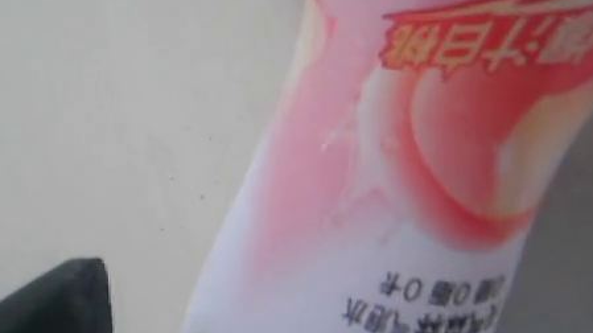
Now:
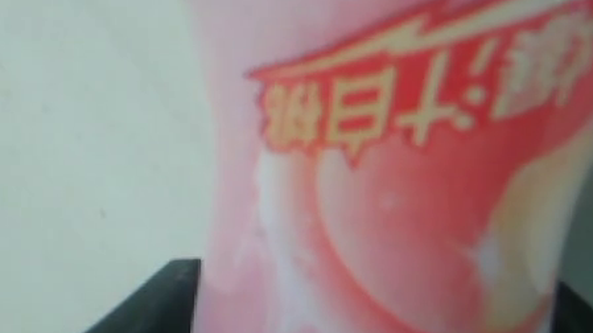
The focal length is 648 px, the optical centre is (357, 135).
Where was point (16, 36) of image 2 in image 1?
[199, 152]
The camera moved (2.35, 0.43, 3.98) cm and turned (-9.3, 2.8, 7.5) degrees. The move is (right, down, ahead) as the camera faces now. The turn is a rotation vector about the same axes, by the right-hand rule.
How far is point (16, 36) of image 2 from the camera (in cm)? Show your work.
In image 1: (199, 152)
Lens distortion: small
With the camera's turn undone = (199, 152) rotated by (9.3, -2.8, -7.5) degrees = (161, 69)
Disparity in x = 161 - 16 = 145 px
Pixels from centre = 161 - 357 = -196 px
Depth = (focal length × move right - pixels from centre × move ahead) / disparity = (648 × 2.35 - (-196) × 3.98) / 145 = (1522.8 - (-780.08)) / 145 = 2302.88 / 145 = 15.9 cm
